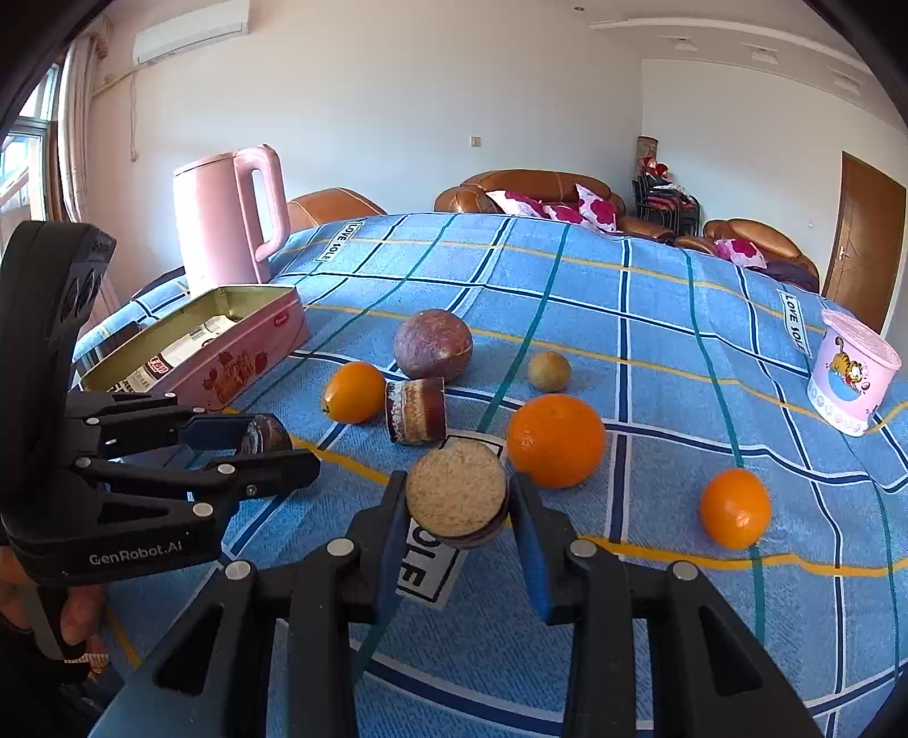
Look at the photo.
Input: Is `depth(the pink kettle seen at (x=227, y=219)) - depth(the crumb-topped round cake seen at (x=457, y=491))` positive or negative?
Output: Positive
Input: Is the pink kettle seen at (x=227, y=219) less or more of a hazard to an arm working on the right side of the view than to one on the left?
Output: Less
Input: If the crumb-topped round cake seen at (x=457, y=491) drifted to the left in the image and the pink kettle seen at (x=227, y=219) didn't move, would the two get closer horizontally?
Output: Yes
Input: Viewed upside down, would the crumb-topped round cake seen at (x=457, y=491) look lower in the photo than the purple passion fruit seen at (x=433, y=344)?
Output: No
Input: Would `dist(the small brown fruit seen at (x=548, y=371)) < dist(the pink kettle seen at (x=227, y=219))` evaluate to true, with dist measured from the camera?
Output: Yes
